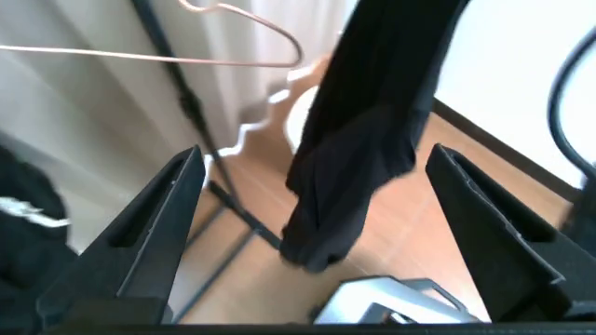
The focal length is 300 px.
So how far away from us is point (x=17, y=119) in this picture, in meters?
0.504 meters
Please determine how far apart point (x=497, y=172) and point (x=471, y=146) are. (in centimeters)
15.4 centimeters
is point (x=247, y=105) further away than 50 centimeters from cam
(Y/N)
Y
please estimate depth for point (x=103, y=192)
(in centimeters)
78.6 centimeters
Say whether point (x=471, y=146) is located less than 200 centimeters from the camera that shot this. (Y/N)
Y
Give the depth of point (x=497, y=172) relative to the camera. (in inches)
51.7 inches
